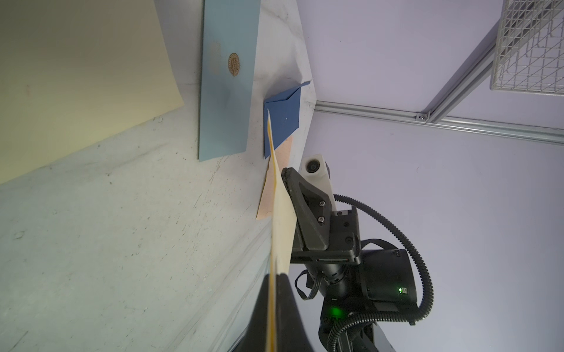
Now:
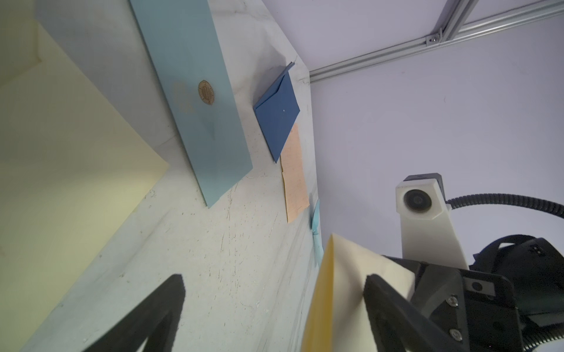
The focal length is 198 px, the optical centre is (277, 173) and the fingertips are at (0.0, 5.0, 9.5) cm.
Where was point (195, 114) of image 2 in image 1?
[219, 76]
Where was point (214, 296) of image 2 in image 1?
[173, 245]
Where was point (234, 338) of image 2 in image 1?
[173, 296]
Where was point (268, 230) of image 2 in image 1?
[238, 215]
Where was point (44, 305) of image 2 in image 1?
[37, 159]
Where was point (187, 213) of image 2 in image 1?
[180, 156]
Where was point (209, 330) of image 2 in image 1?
[156, 274]
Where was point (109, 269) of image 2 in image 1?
[101, 162]
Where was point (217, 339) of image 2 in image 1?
[159, 288]
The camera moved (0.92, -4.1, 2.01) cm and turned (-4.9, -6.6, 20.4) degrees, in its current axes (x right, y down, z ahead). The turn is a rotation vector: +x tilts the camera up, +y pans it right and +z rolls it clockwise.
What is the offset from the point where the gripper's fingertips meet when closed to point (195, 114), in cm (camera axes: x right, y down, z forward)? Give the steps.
In image 1: (219, 76)
Lens distortion: small, but non-square pixels can throw off triangulation
Depth by eye ≈ 21.5 cm
Right of the camera ≈ -8.8 cm
Down from the camera ≈ -6.0 cm
From the fingertips = (right, down, depth) − fingertips = (-8.8, -6.0, 21.5) − (0.0, 5.0, 9.5) = (-8.8, -11.0, 12.0) cm
Between the fingers? no
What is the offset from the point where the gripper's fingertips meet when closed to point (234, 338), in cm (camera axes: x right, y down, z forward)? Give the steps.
In image 1: (173, 296)
Lens distortion: small, but non-square pixels can throw off triangulation
Depth by eye ≈ 24.9 cm
Right of the camera ≈ -5.4 cm
Down from the camera ≈ 19.4 cm
From the fingertips = (right, down, depth) − fingertips = (-5.4, 19.4, 24.9) − (0.0, 5.0, 9.5) = (-5.4, 14.4, 15.4) cm
Between the fingers? no
